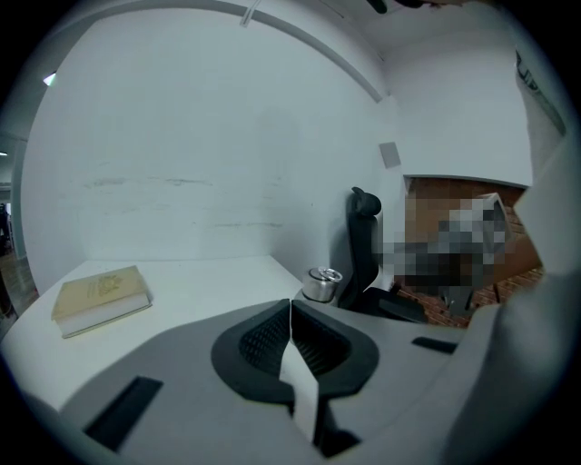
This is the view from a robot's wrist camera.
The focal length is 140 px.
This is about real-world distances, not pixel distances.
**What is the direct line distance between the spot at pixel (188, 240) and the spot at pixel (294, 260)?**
approx. 49.8 cm

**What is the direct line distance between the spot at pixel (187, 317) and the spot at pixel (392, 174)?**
approx. 158.0 cm

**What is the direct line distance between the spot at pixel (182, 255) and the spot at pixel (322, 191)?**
approx. 72.6 cm

